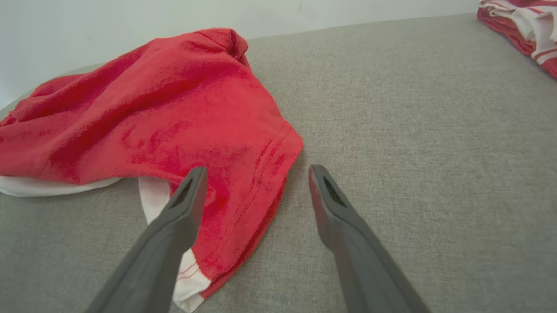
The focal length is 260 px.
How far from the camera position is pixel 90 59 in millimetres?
710

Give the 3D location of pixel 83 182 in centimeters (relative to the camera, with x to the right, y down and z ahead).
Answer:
(-15.0, 2.0, 18.4)

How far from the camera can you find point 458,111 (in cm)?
19.0

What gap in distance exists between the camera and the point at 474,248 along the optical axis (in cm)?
12.5

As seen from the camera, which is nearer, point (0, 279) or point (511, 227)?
point (511, 227)

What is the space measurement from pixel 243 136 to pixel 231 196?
3.9cm

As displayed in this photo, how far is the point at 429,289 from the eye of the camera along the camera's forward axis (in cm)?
11.6

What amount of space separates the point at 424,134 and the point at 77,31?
0.876 meters

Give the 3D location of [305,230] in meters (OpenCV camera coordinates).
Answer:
(0.016, 0.043, 0.145)

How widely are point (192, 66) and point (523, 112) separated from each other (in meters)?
0.240

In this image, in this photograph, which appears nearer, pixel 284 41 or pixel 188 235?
pixel 188 235

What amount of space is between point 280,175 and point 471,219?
0.105 metres

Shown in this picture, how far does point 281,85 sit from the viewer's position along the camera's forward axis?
25.4 centimetres

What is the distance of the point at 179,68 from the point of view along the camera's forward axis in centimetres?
18.6

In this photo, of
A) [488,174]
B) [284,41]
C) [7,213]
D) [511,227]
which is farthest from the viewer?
[284,41]

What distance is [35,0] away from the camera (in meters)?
0.626

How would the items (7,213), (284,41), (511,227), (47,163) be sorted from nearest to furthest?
(511,227) → (47,163) → (7,213) → (284,41)

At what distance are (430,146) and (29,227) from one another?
0.311m

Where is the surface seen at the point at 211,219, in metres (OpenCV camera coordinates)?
(-0.042, 0.039, 0.153)

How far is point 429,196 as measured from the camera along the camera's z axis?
5.79 inches

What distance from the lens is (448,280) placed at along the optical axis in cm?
11.8

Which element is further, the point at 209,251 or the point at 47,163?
the point at 47,163

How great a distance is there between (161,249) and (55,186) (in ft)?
0.640
